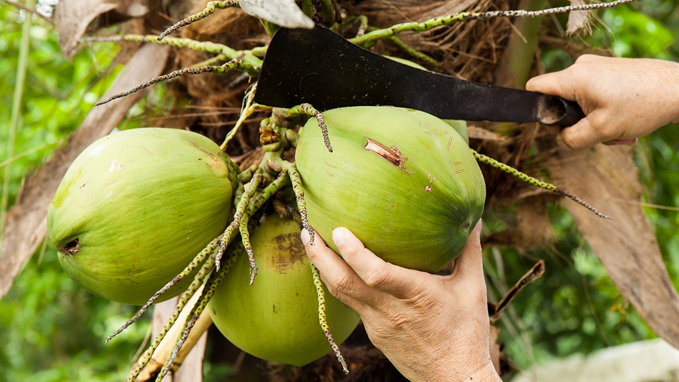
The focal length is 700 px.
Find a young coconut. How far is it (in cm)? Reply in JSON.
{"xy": [138, 210], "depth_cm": 69.3}
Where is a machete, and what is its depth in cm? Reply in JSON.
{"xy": [388, 85], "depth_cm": 77.1}
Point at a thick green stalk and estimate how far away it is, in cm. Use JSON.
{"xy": [534, 181], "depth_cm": 75.5}
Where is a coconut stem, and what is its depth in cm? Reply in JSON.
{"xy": [190, 45], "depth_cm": 78.6}
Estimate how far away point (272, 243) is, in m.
0.757
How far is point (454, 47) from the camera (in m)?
0.957
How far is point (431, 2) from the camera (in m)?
0.928
